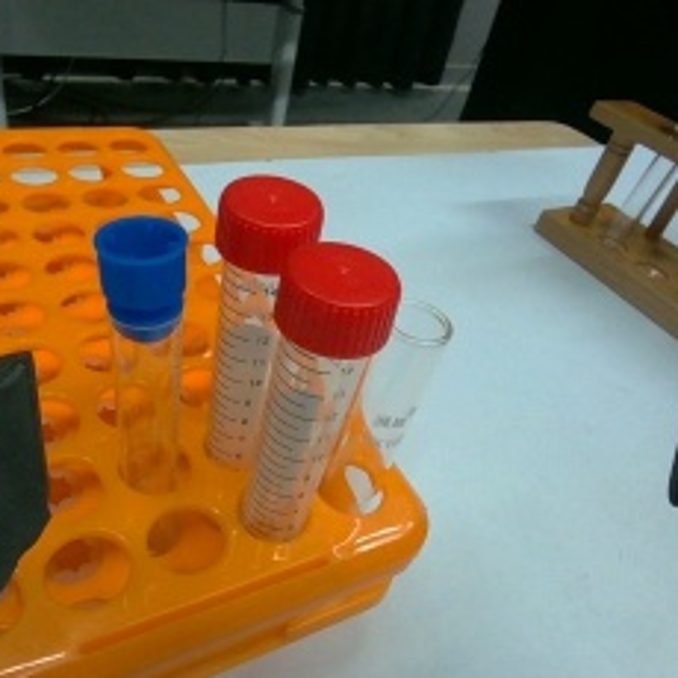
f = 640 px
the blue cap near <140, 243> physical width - 1.4 centimeters.
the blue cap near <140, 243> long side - 2.3 centimeters.
